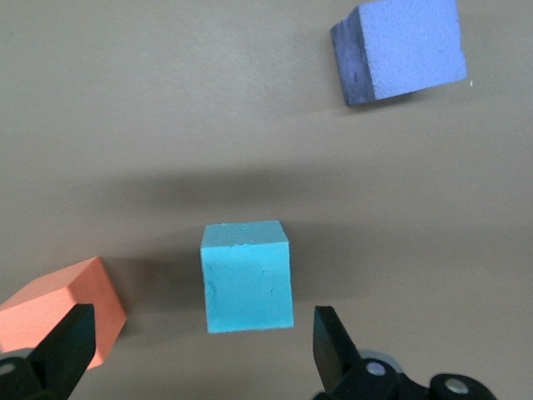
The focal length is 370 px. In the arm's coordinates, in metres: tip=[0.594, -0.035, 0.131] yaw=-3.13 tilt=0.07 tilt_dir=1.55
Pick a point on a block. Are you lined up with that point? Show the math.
Block: pixel (397, 44)
Going straight down, the gripper lands at: (213, 250)
Error right in the image ≈ 0.114 m
Error up in the image ≈ 0.129 m
Image right, in the arm's axes = (cos(yaw), sin(yaw)) = (cos(-3.13), sin(-3.13)) = (-1.000, -0.012)
Image up, in the arm's axes = (-sin(yaw), cos(yaw)) = (0.012, -1.000)
Move = error right × image right + error up × image up = 0.114 × (-1.000, -0.012) + 0.129 × (0.012, -1.000) = (-0.112, -0.130) m
New position = tip + move = (0.594, -0.035) + (-0.112, -0.130) = (0.482, -0.165) m
Length of the move = √((-0.112)² + (-0.130)²) = 0.172 m
Lined up (within 0.02 m)? 0.172 ≥ 0.02, so no
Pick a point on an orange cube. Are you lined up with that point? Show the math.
Orange cube: pixel (22, 320)
Going straight down, the gripper lands at: (213, 250)
Error right in the image ≈ -0.128 m
Error up in the image ≈ -0.046 m
Image right, in the arm's axes = (cos(yaw), sin(yaw)) = (cos(-3.13), sin(-3.13)) = (-1.000, -0.012)
Image up, in the arm's axes = (-sin(yaw), cos(yaw)) = (0.012, -1.000)
Move = error right × image right + error up × image up = -0.128 × (-1.000, -0.012) + (-0.046) × (0.012, -1.000) = (0.127, 0.048) m
New position = tip + move = (0.594, -0.035) + (0.127, 0.048) = (0.721, 0.013) m
Length of the move = √(0.127² + 0.048²) = 0.136 m
Lined up (within 0.02 m)? 0.136 ≥ 0.02, so no
